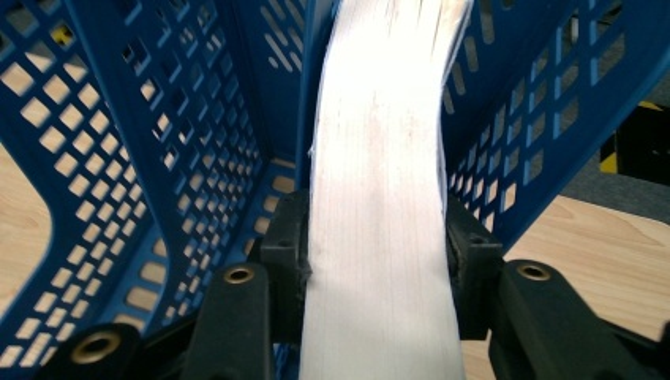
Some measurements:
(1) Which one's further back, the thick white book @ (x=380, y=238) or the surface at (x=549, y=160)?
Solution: surface at (x=549, y=160)
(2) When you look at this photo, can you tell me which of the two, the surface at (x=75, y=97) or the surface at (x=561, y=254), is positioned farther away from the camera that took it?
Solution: surface at (x=561, y=254)
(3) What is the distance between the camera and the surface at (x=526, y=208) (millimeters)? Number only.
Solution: 124
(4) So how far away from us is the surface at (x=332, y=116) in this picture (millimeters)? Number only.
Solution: 93
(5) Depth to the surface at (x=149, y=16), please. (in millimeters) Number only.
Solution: 140
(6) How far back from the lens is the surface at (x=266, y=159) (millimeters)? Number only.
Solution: 330
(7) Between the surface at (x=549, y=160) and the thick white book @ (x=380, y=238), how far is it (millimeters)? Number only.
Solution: 75
